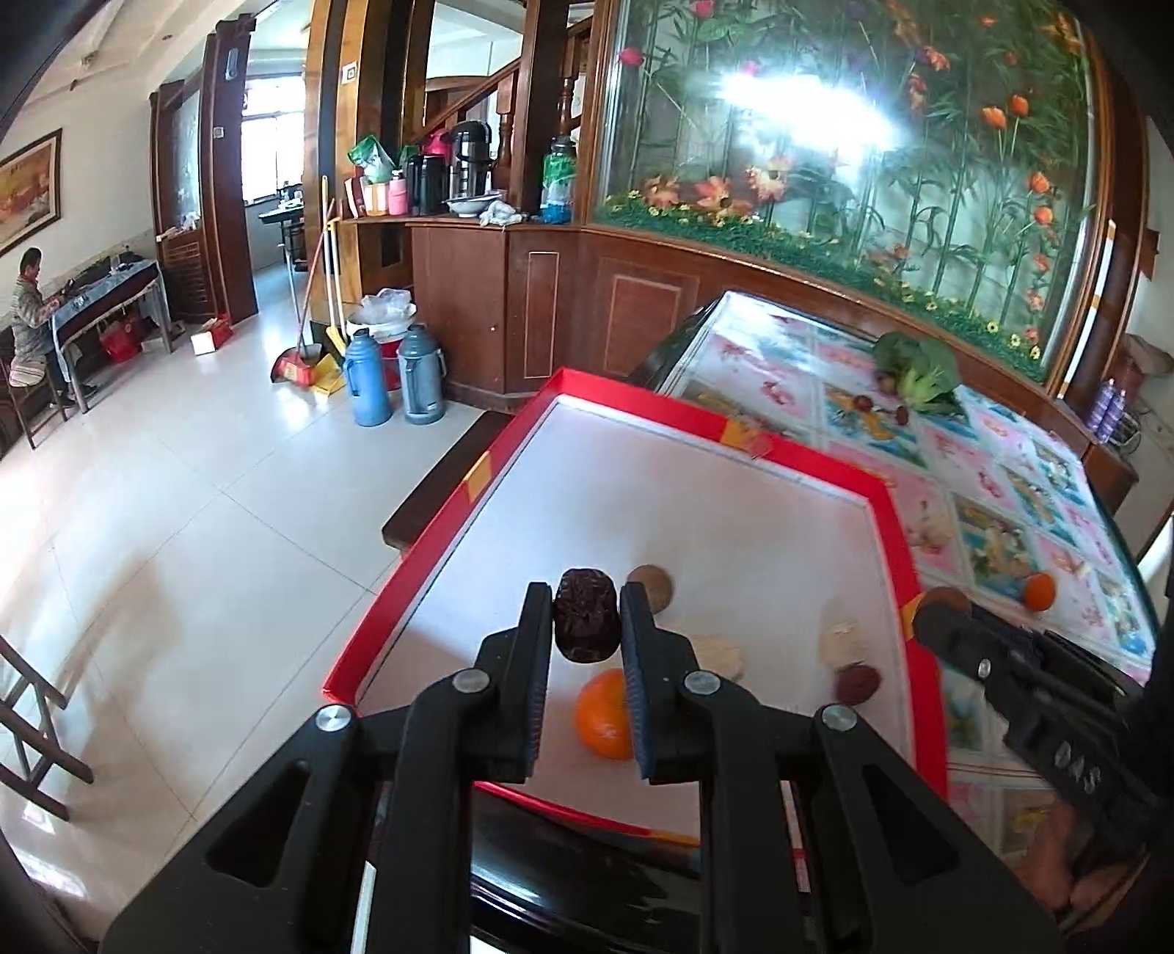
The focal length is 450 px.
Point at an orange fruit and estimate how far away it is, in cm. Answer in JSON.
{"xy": [601, 707], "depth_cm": 14.1}
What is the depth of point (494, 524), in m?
0.234
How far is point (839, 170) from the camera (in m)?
0.958
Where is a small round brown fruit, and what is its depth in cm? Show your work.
Position in the image: (662, 591)
Edge pixels: (638, 567), (669, 604)
Span in pixels = √((669 − 638)² + (604 − 567)²) = 48 px
Real span ≈ 2.2 cm
Distance = focal length × real span / span in pixels = 450 × 2.2 / 48 = 20.6 cm
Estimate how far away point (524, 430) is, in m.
0.276
